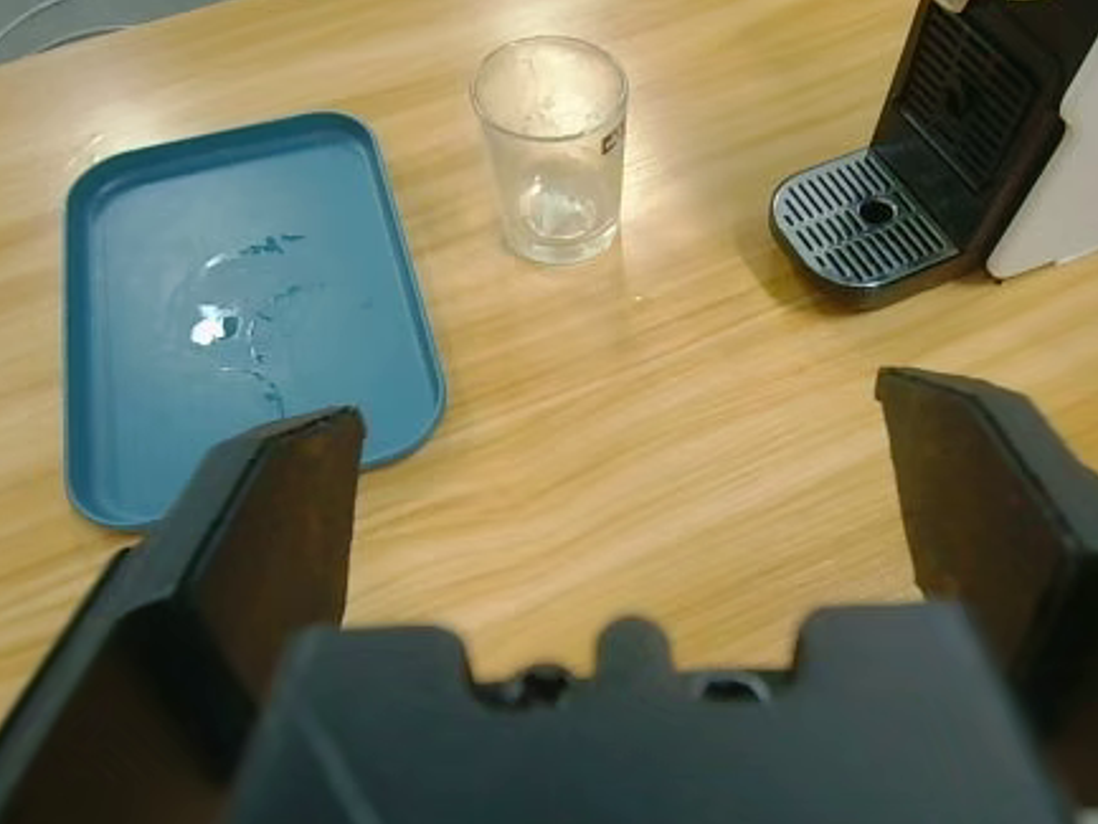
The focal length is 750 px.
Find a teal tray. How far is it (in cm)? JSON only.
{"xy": [242, 318], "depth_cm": 38.6}
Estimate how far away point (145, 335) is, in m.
0.381
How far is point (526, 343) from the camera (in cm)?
38.2
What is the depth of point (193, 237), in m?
0.410
